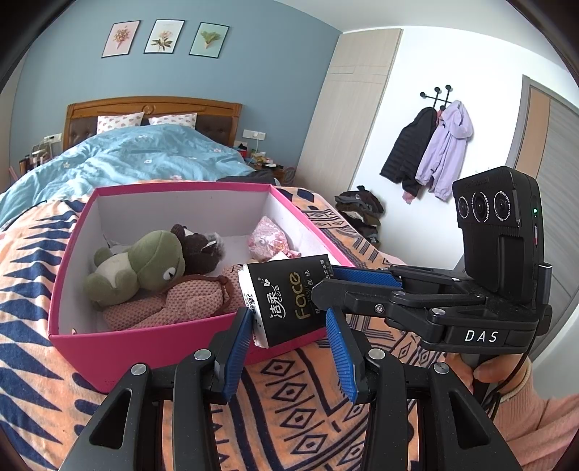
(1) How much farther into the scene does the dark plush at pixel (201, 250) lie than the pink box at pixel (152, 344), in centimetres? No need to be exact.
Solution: Along the optical axis, the dark plush at pixel (201, 250) is offset behind the pink box at pixel (152, 344) by 14 cm.
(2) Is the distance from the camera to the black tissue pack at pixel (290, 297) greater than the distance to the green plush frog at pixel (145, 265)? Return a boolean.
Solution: false
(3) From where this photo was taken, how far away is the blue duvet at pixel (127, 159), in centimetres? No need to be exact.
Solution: The estimated depth of the blue duvet at pixel (127, 159) from the camera is 90 cm.
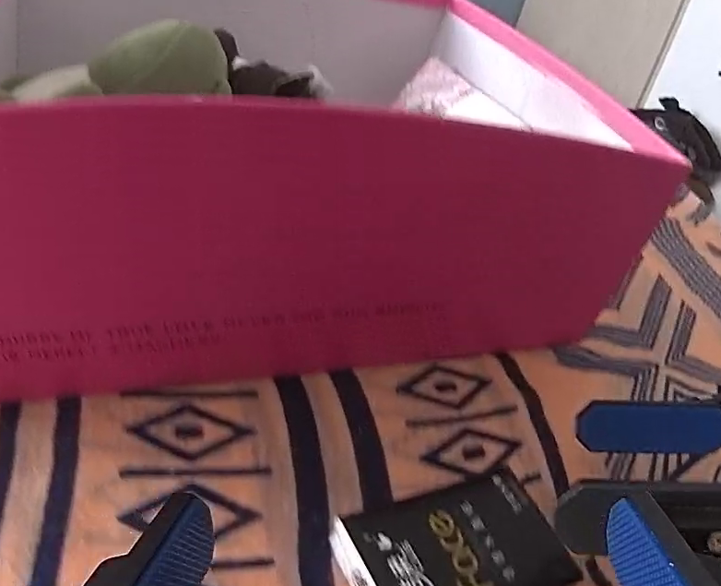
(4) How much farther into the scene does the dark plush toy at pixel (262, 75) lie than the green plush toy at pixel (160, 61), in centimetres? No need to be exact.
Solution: Along the optical axis, the dark plush toy at pixel (262, 75) is offset behind the green plush toy at pixel (160, 61) by 7 cm.
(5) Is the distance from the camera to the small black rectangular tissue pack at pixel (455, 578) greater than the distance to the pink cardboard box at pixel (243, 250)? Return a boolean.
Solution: false
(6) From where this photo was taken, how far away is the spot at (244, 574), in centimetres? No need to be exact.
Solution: The estimated depth of the spot at (244, 574) from the camera is 15 cm.
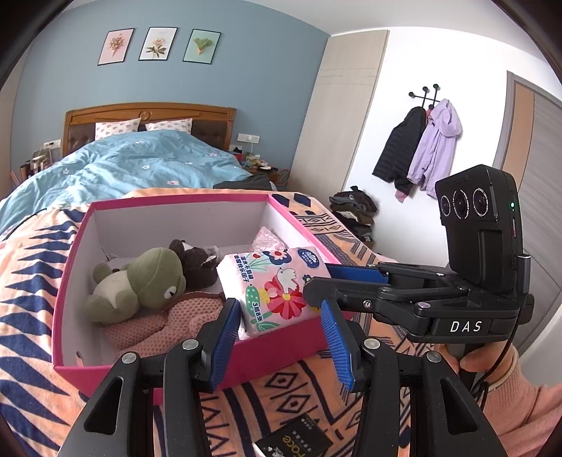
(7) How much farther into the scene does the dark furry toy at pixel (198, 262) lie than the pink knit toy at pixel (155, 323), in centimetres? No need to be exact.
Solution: Along the optical axis, the dark furry toy at pixel (198, 262) is offset behind the pink knit toy at pixel (155, 323) by 6 cm.
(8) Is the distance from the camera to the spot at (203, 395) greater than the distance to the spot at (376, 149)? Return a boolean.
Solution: false
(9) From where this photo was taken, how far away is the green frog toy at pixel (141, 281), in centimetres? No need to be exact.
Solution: The estimated depth of the green frog toy at pixel (141, 281) from the camera is 18 cm.
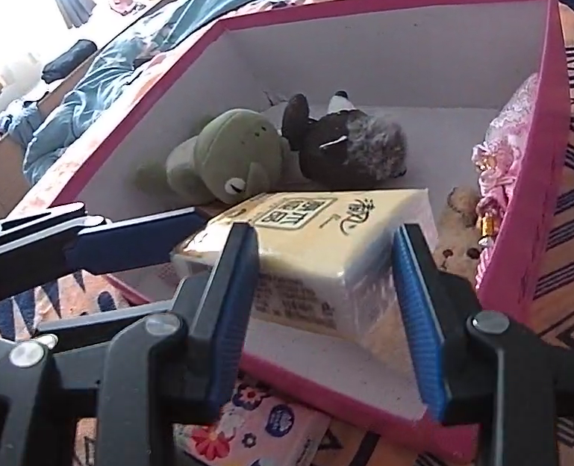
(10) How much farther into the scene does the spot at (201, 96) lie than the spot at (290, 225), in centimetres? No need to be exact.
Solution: Along the optical axis, the spot at (201, 96) is offset behind the spot at (290, 225) by 25 cm.
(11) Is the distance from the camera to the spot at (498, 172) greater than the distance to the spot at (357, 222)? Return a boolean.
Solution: true
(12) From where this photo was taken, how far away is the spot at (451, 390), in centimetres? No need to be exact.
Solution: The estimated depth of the spot at (451, 390) from the camera is 7 cm.
